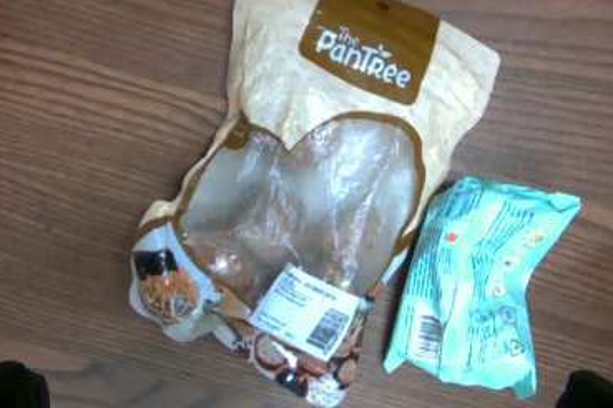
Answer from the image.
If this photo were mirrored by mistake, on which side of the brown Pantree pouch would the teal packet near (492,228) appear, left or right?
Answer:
left
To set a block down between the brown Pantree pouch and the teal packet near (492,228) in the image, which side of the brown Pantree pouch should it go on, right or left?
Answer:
right
